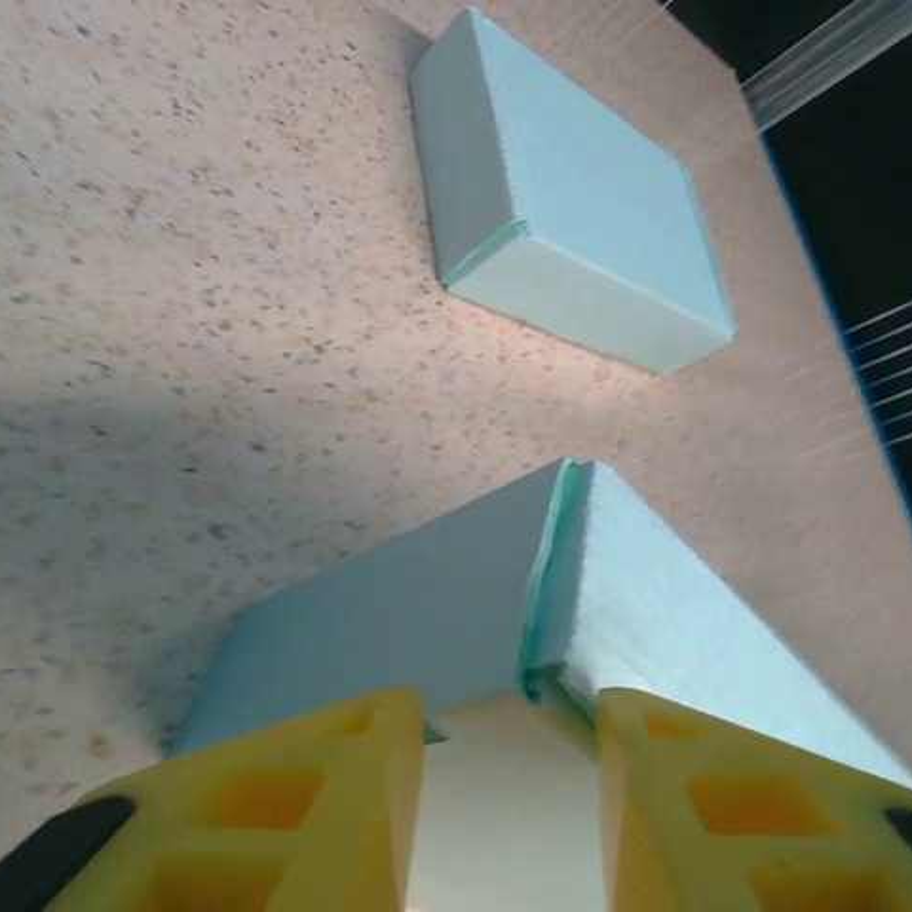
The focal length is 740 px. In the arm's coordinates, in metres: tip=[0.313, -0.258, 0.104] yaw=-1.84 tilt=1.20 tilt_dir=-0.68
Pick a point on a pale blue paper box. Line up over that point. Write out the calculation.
Pale blue paper box: at (460, 591)
Going straight down, the gripper lands at: (505, 726)
Offset right in the image ~ 0.000 m
Offset up in the image ~ 0.021 m
Image right, in the arm's axes = (cos(yaw), sin(yaw)) = (cos(-1.84), sin(-1.84)) = (-0.266, -0.964)
Image up, in the arm's axes = (-sin(yaw), cos(yaw)) = (0.964, -0.266)
Move = offset right * image right + offset up * image up = 0.000 * (-0.266, -0.964) + 0.021 * (0.964, -0.266) = (0.020, -0.006) m
New position = tip + move = (0.313, -0.258) + (0.020, -0.006) = (0.333, -0.264) m
Length of the move = sqrt(0.020**2 + (-0.006)**2) = 0.021 m
Lined up to begin with (within 0.02 m)? 0.021 >= 0.02, so no
